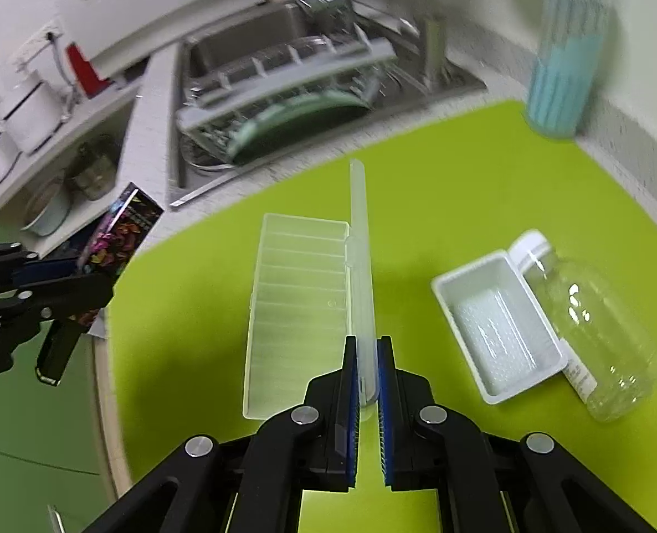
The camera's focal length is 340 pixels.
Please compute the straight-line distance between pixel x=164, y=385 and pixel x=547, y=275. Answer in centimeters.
about 28.0cm
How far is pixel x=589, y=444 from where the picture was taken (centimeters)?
about 14.7cm
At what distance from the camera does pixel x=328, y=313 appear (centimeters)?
about 16.6cm
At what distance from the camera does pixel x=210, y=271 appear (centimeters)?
about 27.9cm
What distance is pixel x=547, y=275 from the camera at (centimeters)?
about 17.4cm
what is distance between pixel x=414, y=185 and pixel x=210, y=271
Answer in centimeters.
about 19.0cm
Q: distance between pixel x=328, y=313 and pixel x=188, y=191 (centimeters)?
about 25.4cm
